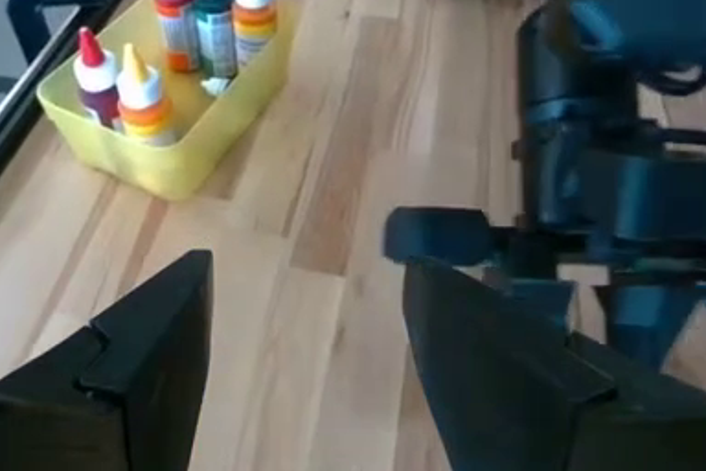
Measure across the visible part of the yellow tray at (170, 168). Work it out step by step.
Physical span ≈ 13.9 cm
Opposite edges: (111, 23), (244, 132)
Apparent span = √((244 − 111)² + (132 − 23)²) = 172 px
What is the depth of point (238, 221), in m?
0.426
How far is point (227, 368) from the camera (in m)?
0.357
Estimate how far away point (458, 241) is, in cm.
27.1
